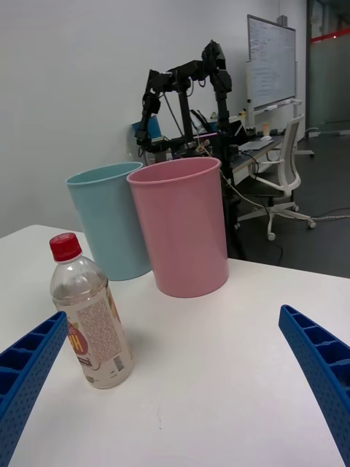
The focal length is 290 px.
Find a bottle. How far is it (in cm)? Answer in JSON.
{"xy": [95, 330], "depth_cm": 34.0}
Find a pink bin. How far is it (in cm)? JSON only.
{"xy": [181, 214], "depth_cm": 45.0}
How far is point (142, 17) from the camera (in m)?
2.091
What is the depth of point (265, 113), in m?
3.969
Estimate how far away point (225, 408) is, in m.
0.324
